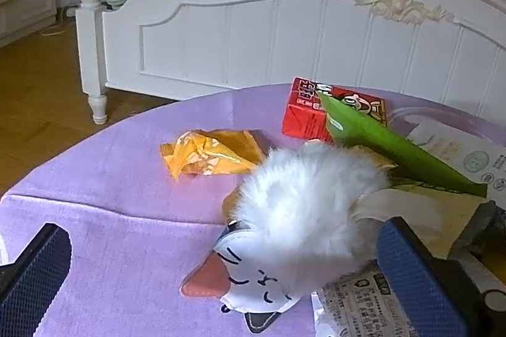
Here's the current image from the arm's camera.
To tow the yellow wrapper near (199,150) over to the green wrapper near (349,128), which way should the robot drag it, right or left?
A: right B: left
A

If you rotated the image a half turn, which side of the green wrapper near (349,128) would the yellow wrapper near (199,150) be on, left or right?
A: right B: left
A

